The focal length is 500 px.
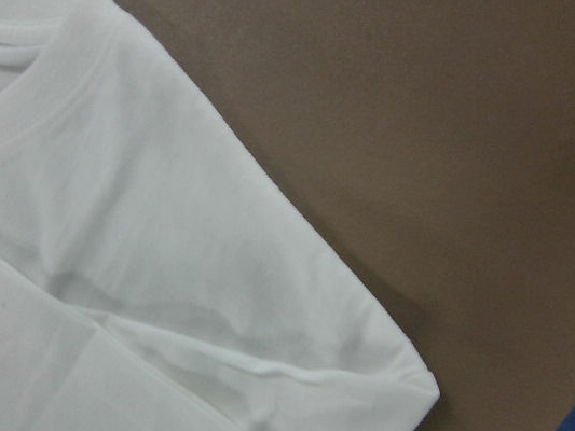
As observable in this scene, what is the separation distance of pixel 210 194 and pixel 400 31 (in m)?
0.092

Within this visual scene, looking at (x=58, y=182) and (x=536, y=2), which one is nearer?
(x=536, y=2)

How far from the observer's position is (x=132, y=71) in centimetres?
19.7

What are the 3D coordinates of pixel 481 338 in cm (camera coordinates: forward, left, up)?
(17.2, -6.7, -4.2)

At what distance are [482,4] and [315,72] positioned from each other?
6.4 centimetres

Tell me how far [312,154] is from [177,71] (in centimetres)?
6.3

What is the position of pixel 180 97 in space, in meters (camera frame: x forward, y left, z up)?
(0.193, 0.041, 0.046)

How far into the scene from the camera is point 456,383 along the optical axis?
6.79 inches

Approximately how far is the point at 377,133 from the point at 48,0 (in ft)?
0.480

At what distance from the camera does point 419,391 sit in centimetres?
17.1

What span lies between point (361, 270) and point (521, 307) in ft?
0.180

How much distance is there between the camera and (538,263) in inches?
6.75

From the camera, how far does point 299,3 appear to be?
191 millimetres

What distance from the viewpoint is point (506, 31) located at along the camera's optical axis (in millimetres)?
179

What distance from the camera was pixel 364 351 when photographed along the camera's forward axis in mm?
175

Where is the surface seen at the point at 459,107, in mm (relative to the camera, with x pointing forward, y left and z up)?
(179, -61, 39)

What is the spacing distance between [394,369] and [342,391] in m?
0.020

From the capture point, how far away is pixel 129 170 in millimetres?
195

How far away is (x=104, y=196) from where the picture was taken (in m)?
0.196

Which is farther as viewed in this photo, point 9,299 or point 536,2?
point 9,299
